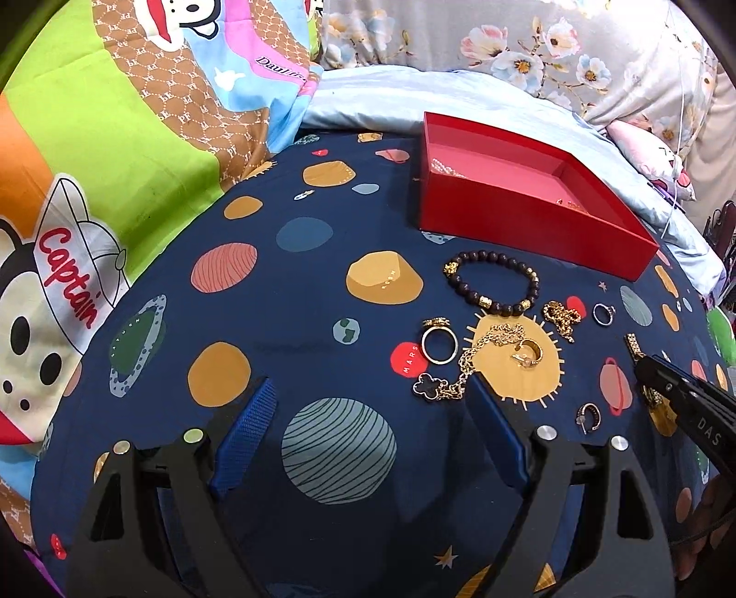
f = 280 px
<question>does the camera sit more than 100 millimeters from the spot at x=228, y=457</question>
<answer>no</answer>
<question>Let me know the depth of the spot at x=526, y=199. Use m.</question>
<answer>0.167</answer>
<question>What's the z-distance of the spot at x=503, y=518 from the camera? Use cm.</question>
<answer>8.5</answer>
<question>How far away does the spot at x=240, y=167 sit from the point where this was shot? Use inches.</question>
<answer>10.7</answer>
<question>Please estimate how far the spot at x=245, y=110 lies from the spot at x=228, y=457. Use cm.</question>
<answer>40.5</answer>
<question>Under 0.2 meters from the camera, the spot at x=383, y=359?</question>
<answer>yes</answer>
